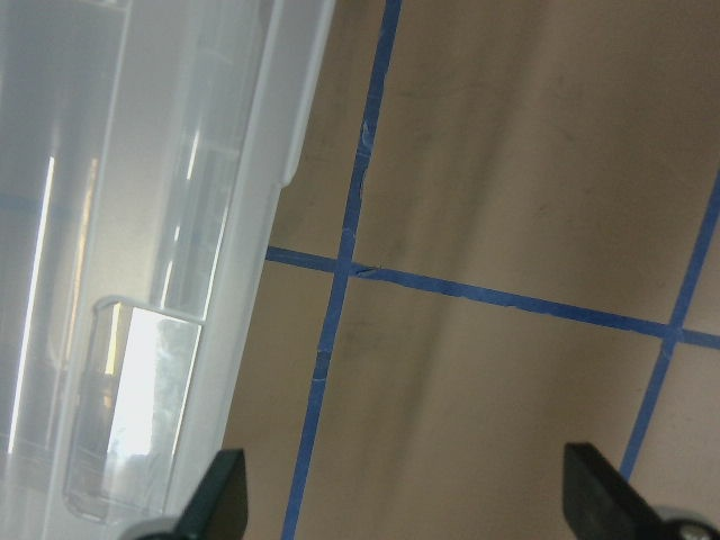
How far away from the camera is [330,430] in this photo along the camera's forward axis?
38.4 cm

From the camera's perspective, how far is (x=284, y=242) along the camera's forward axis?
0.36m

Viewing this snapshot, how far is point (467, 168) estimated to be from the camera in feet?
1.14

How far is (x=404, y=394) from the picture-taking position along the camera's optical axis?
37.8cm

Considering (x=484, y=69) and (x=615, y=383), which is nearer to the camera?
(x=484, y=69)

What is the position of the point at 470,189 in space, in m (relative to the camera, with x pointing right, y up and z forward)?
(0.072, 0.054, 0.350)

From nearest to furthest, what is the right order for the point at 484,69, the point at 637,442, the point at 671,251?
the point at 484,69, the point at 671,251, the point at 637,442

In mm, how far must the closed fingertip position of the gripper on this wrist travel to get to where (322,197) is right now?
221

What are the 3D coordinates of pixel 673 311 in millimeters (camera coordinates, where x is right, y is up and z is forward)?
(218, -29, 367)

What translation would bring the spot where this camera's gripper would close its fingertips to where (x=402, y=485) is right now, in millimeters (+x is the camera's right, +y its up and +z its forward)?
(18, -104, 233)

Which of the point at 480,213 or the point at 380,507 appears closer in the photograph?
the point at 480,213

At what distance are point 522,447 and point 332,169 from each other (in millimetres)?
245

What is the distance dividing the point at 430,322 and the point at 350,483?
0.14 m

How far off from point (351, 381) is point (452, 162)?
0.17m

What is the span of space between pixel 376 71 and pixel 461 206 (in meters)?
0.10

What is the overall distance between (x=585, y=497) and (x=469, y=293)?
23.8 centimetres

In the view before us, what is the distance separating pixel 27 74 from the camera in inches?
12.85

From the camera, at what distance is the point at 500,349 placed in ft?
1.22

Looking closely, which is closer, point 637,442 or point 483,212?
point 483,212

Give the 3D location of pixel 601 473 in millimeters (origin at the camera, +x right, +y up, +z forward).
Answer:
(58, -49, 126)

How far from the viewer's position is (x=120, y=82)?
33.1 cm

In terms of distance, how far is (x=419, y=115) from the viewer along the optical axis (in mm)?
340

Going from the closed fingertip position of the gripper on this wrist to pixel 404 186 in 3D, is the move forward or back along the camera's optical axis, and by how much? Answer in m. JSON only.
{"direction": "forward", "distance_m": 0.189}

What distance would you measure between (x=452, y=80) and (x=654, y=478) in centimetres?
32.7

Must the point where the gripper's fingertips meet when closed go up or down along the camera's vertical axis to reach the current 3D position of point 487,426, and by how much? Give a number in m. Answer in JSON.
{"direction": "down", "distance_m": 0.057}

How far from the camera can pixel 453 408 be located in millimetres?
381

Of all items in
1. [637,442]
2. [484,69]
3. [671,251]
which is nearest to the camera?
[484,69]
